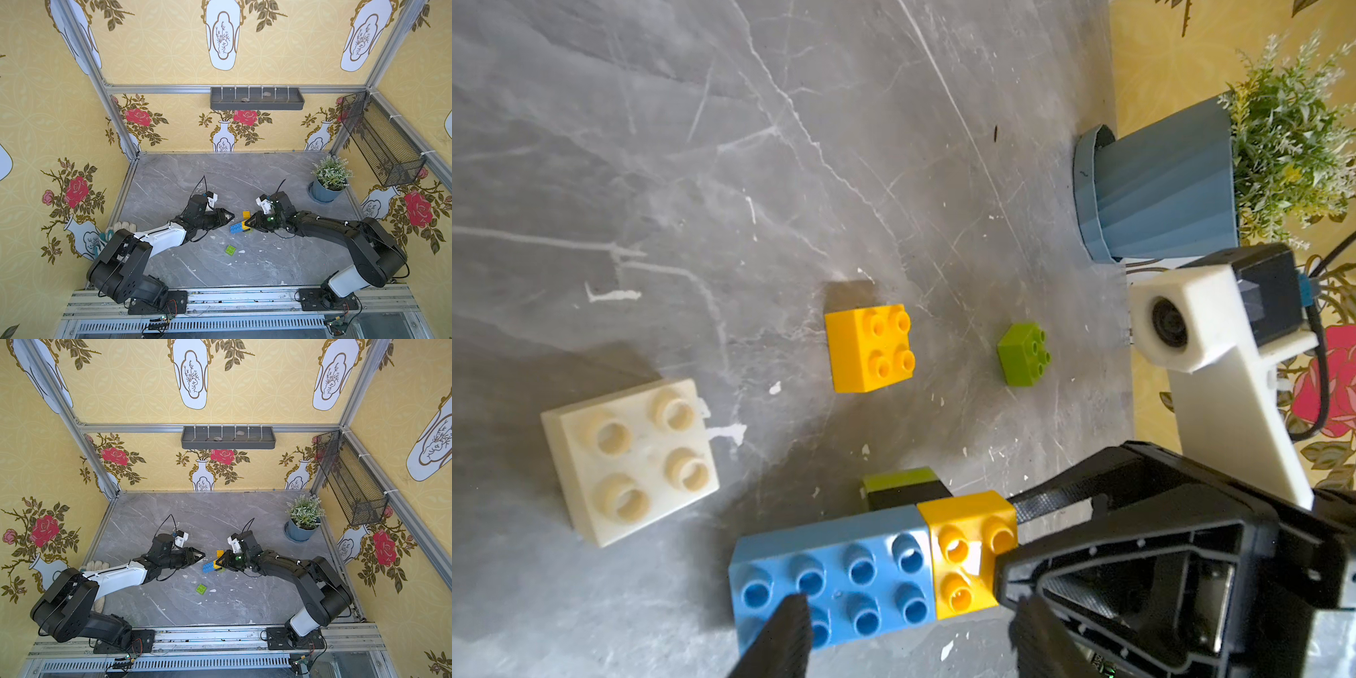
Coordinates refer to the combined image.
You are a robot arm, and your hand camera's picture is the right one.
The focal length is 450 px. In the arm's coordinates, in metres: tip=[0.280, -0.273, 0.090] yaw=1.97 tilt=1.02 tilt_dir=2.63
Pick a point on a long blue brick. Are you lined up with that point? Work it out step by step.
Long blue brick: pixel (837, 580)
Where the gripper would land if lowered vertically: (759, 567)
Gap right in the image ≈ 0.019 m
Gap up in the image ≈ -0.006 m
Image right, in the arm's axes = (cos(yaw), sin(yaw)) = (cos(1.97), sin(1.97)) = (-0.389, 0.921)
Image up, in the arm's axes = (-sin(yaw), cos(yaw)) = (-0.921, -0.389)
Move = gap right · image right + gap up · image up = 0.019 · (-0.389, 0.921) + (-0.006) · (-0.921, -0.389) = (-0.002, 0.020) m
Goal = tip + move = (0.280, -0.273) + (-0.002, 0.020) = (0.278, -0.253) m
Distance to move = √((-0.002)² + 0.020²) = 0.02010 m
Lined up (within 0.02 m)? 0.02010 ≥ 0.02, so no
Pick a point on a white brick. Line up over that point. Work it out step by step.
White brick: pixel (630, 462)
Where the gripper would land if lowered vertically: (759, 567)
Gap right in the image ≈ -0.031 m
Gap up in the image ≈ 0.030 m
Image right, in the arm's axes = (cos(yaw), sin(yaw)) = (cos(1.97), sin(1.97)) = (-0.389, 0.921)
Image up, in the arm's axes = (-sin(yaw), cos(yaw)) = (-0.921, -0.389)
Move = gap right · image right + gap up · image up = -0.031 · (-0.389, 0.921) + 0.030 · (-0.921, -0.389) = (-0.016, -0.040) m
Goal = tip + move = (0.280, -0.273) + (-0.016, -0.040) = (0.264, -0.313) m
Distance to move = √((-0.016)² + (-0.040)²) = 0.043 m
Lined up to begin with (within 0.02 m)? 0.043 ≥ 0.02, so no
